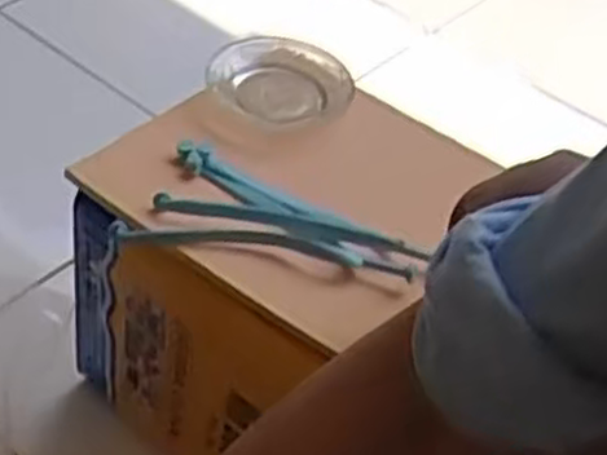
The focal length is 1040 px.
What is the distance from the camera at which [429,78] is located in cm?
132.0

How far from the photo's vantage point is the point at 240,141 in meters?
0.730

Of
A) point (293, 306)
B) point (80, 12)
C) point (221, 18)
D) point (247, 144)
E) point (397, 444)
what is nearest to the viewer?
point (397, 444)

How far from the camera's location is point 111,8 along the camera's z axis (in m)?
1.324

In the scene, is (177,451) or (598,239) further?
(177,451)

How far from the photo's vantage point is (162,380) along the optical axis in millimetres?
755

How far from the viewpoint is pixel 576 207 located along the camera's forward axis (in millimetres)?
311

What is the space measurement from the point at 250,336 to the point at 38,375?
28.9 cm

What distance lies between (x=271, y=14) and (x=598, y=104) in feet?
1.542

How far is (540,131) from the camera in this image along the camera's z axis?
4.620 feet

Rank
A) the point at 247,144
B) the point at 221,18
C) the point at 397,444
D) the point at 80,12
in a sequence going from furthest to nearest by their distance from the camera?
1. the point at 221,18
2. the point at 80,12
3. the point at 247,144
4. the point at 397,444

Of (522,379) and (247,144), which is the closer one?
(522,379)

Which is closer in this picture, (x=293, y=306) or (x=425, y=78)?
(x=293, y=306)

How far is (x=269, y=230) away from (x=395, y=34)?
92.9cm

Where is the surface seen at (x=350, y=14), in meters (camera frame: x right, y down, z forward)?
(0.068, -0.313, 1.529)

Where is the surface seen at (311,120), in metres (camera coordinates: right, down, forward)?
(0.006, -0.078, 0.760)

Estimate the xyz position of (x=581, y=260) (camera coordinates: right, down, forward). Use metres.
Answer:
(0.079, 0.009, 0.302)

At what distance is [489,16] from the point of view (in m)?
1.365

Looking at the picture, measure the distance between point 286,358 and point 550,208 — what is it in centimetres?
37.5

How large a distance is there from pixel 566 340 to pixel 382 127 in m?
0.462

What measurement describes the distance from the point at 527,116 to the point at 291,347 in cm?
82.7

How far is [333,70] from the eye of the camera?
0.796 meters

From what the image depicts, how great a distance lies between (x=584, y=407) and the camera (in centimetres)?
31.3
